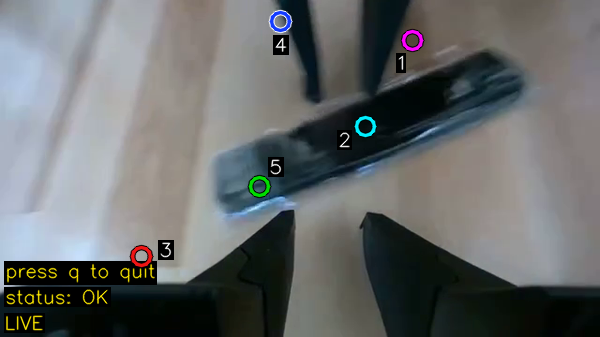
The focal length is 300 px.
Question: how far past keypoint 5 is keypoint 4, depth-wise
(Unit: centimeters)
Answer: approx. 3 centimeters

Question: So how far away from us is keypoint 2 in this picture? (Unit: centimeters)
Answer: approx. 12 centimeters

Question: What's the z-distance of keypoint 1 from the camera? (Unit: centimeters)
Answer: approx. 13 centimeters

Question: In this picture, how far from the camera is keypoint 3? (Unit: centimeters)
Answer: approx. 13 centimeters

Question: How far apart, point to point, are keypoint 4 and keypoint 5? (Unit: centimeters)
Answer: approx. 9 centimeters

